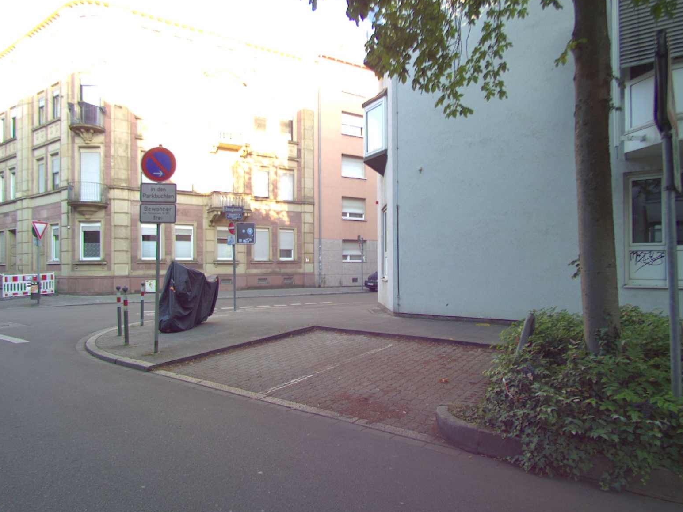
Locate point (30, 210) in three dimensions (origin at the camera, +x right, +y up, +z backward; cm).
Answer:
(-1699, 239, -2290)

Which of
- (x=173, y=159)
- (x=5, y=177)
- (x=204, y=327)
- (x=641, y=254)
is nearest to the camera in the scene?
(x=173, y=159)

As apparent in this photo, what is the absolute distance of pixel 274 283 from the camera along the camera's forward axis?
1006 inches

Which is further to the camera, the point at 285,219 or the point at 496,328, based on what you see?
the point at 285,219

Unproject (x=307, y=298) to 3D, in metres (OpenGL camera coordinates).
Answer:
(-1.67, -1.99, -20.97)

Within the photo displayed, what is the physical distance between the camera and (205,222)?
2328 cm

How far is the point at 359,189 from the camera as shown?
2941 centimetres

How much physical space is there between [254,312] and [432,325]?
5.96m

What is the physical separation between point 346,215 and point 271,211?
18.4ft

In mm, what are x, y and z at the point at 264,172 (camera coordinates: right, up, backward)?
(-4571, 4792, -25635)

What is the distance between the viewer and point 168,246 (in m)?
22.2

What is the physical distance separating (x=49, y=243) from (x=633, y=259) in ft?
79.9

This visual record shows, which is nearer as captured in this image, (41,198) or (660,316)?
(660,316)

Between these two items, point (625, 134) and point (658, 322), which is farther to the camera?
point (625, 134)

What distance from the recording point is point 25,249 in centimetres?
2283

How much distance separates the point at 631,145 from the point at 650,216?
4.75 m

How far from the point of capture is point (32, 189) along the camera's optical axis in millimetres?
22753

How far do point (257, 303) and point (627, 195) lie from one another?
13.4 m

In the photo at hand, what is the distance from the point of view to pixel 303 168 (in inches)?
1058

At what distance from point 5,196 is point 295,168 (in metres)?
17.3

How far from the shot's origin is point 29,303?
17.7 metres

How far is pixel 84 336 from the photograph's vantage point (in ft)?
30.5

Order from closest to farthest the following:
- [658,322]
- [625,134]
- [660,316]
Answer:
[658,322] < [660,316] < [625,134]
